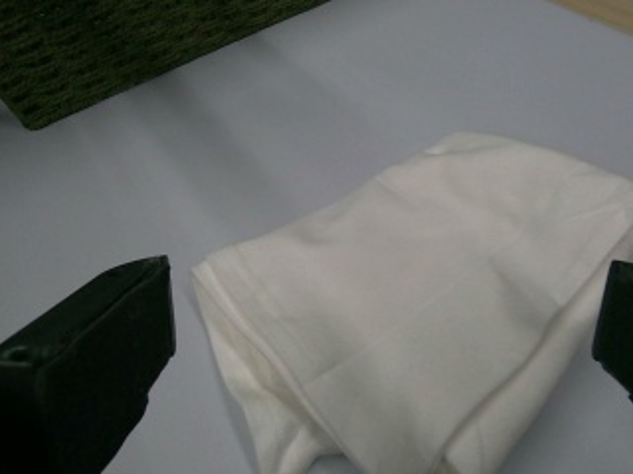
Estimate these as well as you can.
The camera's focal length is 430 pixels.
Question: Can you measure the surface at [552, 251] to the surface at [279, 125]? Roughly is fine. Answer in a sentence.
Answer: I get 21 cm.

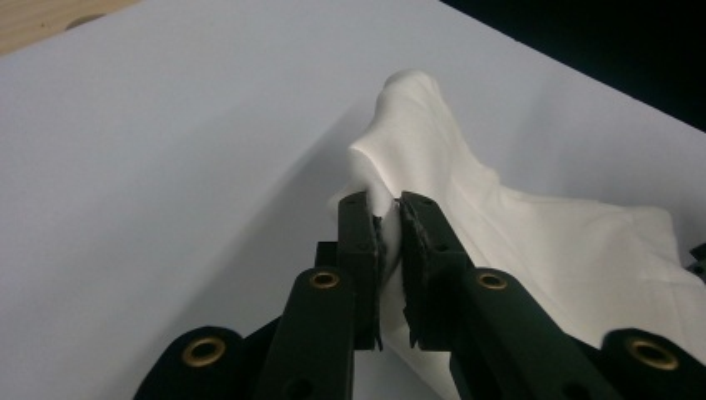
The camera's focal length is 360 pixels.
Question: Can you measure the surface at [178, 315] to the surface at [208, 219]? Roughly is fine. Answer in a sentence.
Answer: I get 5 cm.

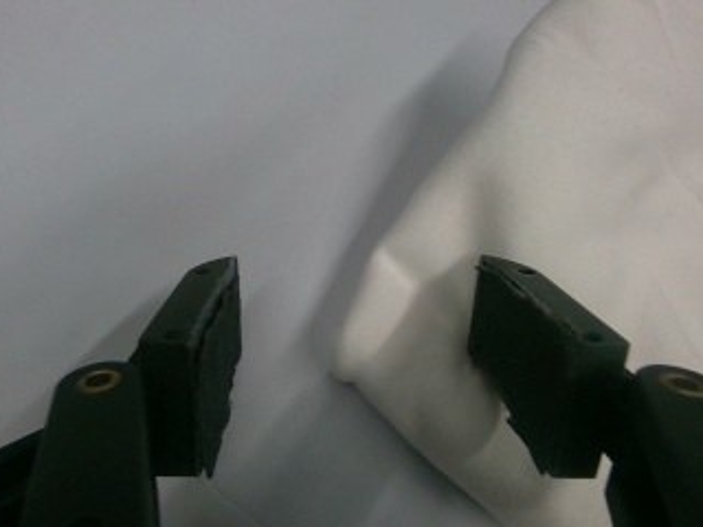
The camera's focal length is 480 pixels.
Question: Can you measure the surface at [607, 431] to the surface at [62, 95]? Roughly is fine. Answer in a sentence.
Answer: I get 15 cm.

